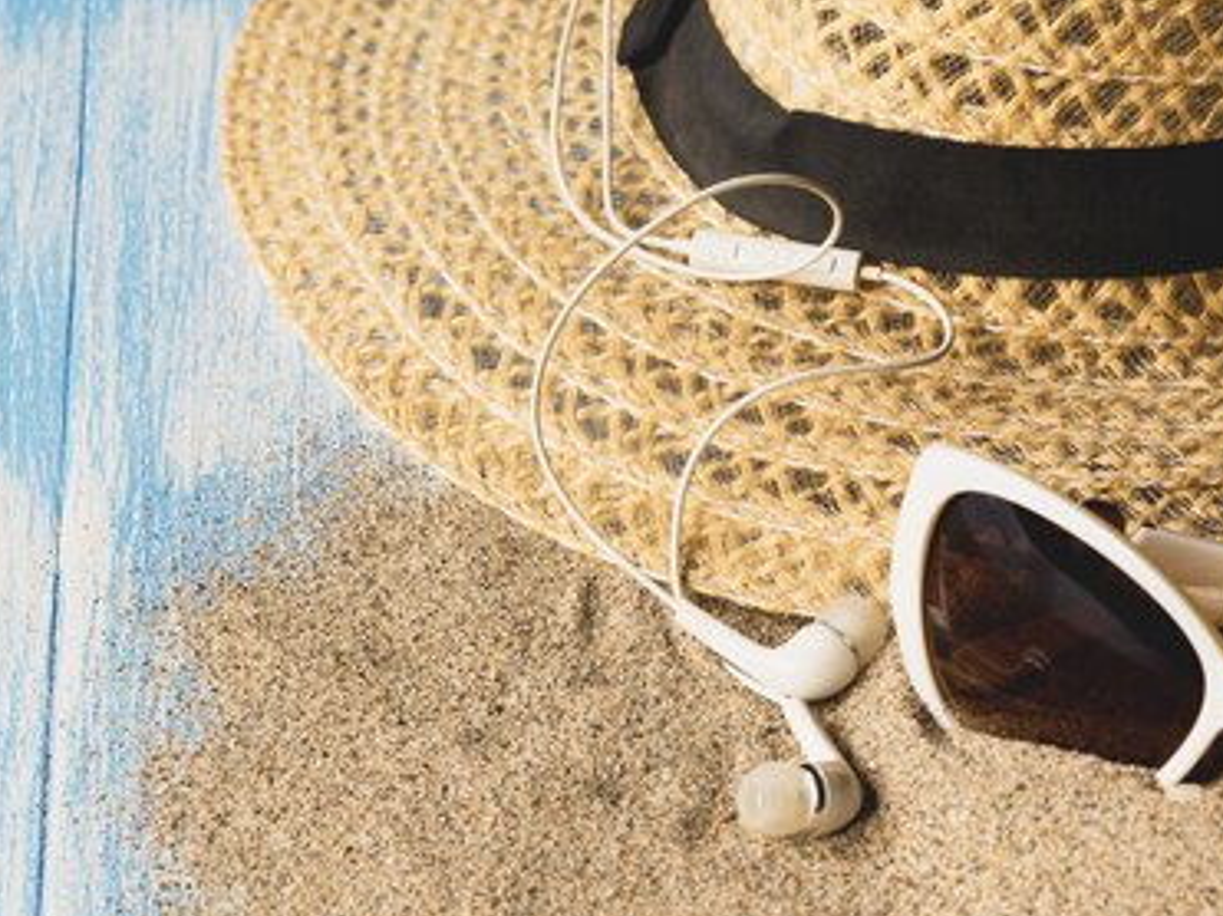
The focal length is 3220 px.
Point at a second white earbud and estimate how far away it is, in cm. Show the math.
Location: (799, 799)
Opposite edges: (740, 805), (862, 792)
Apparent span = sqrt((862 - 740)^2 + (805 - 792)^2) = 123 px
Physical span: about 2.0 cm
Depth = focal length * physical span / apparent span = 3220 * 2.0 / 123 = 52.4 cm
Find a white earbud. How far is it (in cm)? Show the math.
Location: (802, 654)
Opposite edges: (684, 630), (881, 647)
Apparent span = sqrt((881 - 684)^2 + (647 - 630)^2) = 198 px
Physical span: about 3.3 cm
Depth = focal length * physical span / apparent span = 3220 * 3.3 / 198 = 53.7 cm
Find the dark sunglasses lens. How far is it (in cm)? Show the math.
Location: (1053, 637)
Opposite edges: (934, 545), (1181, 743)
Apparent span = sqrt((1181 - 934)^2 + (743 - 545)^2) = 317 px
Physical span: about 5.0 cm
Depth = focal length * physical span / apparent span = 3220 * 5.0 / 317 = 50.8 cm
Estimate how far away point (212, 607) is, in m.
0.58
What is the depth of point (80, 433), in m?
0.61
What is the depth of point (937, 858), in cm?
51.5
